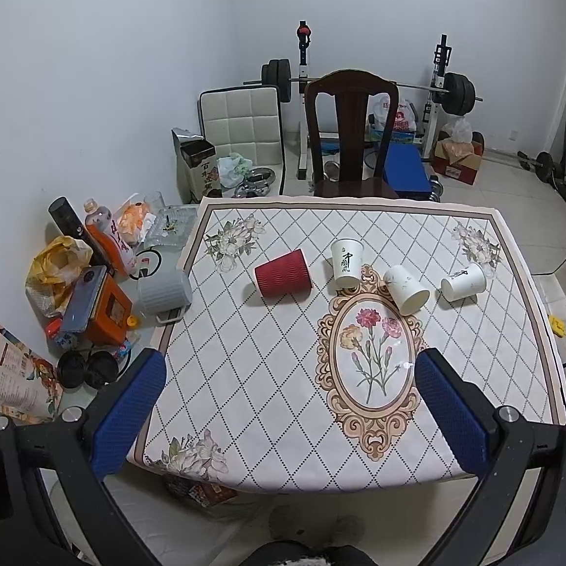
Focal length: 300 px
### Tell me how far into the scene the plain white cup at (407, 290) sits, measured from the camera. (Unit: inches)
21.5 inches

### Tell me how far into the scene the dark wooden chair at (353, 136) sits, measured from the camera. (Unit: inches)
49.3 inches

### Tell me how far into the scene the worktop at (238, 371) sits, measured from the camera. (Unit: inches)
20.8 inches

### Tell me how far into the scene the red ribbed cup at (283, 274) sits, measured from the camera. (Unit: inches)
23.0 inches

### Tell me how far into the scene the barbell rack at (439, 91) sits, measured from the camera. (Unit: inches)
66.7 inches

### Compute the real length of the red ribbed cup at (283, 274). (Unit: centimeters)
10.3 centimeters

